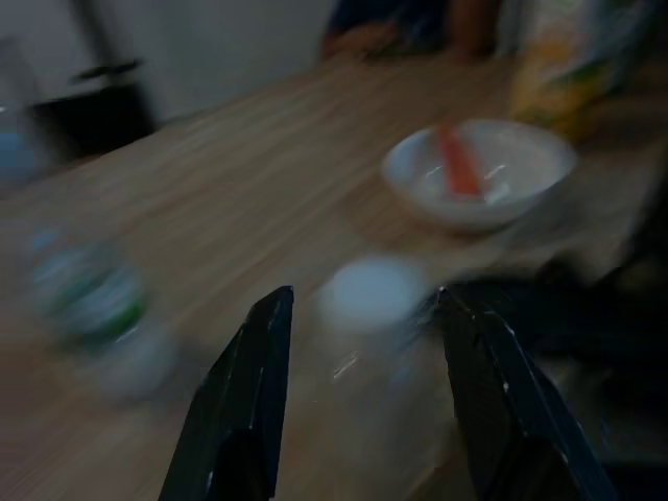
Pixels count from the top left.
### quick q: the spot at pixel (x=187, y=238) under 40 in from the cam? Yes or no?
Yes

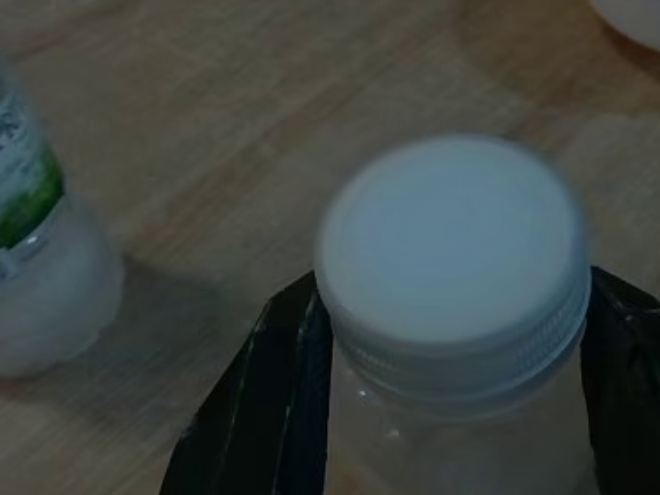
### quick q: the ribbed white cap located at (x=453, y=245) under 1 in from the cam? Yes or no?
No

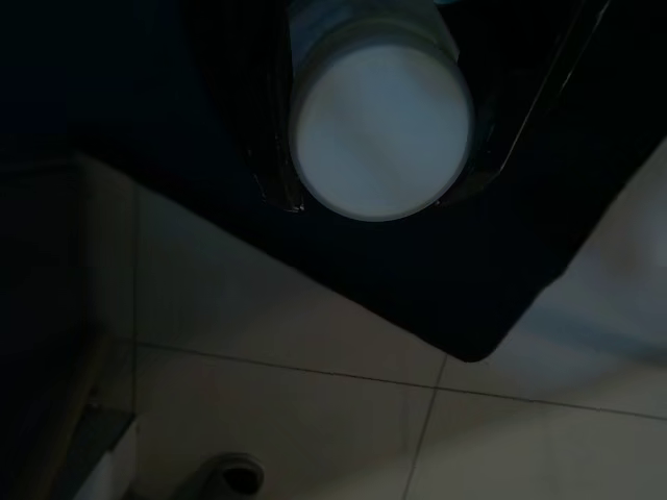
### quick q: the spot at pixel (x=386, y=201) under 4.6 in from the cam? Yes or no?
Yes

